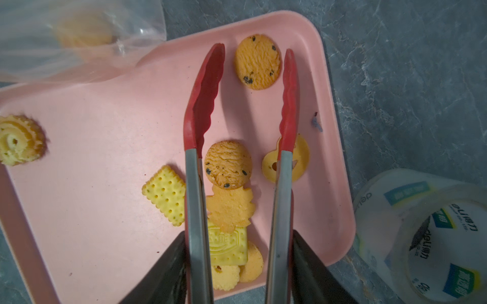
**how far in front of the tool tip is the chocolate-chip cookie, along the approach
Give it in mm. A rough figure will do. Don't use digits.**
one hundred one millimetres

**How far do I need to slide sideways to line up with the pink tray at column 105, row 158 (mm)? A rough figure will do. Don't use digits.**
left: one hundred twenty-five millimetres

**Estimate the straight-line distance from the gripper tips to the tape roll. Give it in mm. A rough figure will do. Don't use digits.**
two hundred fifteen millimetres

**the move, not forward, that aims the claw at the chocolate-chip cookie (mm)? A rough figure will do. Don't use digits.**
right: fourteen millimetres and up: eighty-four millimetres

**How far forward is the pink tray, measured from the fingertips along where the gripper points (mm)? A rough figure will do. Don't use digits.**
seventy-two millimetres

